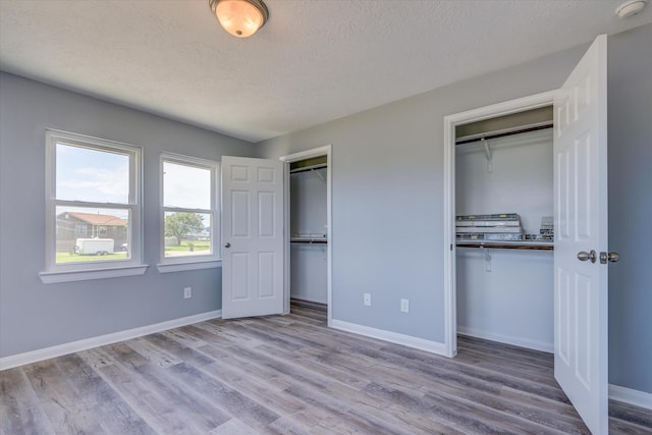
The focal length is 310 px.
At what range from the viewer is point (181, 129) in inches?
147

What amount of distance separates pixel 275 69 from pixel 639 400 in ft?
11.0

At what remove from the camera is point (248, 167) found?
398 centimetres

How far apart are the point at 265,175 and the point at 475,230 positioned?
257cm

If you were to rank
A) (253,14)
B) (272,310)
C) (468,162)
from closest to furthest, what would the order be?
(253,14)
(468,162)
(272,310)

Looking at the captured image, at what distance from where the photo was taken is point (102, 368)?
8.16 feet

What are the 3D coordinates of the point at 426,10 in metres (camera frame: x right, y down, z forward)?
(0.58, -1.20, 1.80)

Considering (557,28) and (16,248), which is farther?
(16,248)

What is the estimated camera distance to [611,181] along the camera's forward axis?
6.69 ft

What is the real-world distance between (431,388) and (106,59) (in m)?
3.36

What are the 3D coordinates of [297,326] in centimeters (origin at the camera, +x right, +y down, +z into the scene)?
(-32, 125, 356)

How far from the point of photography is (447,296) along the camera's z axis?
271 cm

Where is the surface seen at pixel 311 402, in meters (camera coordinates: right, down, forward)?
(-0.09, 1.18, 1.98)

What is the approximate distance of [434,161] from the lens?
9.26 ft

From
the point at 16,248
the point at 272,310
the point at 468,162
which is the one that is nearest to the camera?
the point at 16,248

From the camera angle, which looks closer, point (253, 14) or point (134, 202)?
point (253, 14)

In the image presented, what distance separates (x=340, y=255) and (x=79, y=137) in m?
2.81

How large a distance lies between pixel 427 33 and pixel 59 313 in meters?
3.72

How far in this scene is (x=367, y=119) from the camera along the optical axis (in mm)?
3312

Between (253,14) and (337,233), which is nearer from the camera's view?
(253,14)

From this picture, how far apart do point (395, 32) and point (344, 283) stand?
243cm

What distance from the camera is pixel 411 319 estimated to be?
2.94m

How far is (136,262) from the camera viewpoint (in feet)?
10.8
